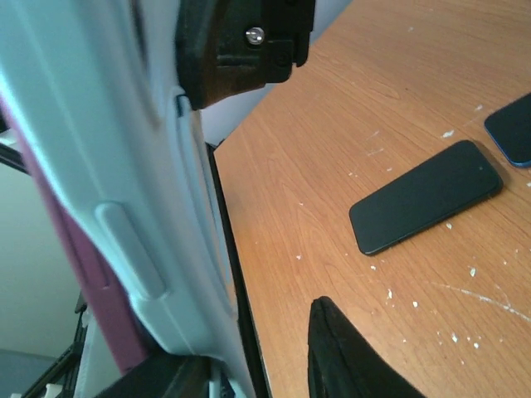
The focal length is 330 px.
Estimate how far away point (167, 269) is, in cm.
5.3
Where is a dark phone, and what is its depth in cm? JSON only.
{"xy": [508, 124], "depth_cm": 30.0}
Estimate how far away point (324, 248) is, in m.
0.40
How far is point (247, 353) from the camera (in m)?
0.41
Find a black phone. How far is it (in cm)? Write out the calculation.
Position in the image: (454, 180)
Opposite edges: (354, 229), (487, 162)
Apparent size = √((487 - 354)² + (229 - 162)²) = 149 px
Physical size ≈ 14.4 cm
Distance from the camera = focal length · physical size / apparent size = 330 · 14.4 / 149 = 31.9 cm
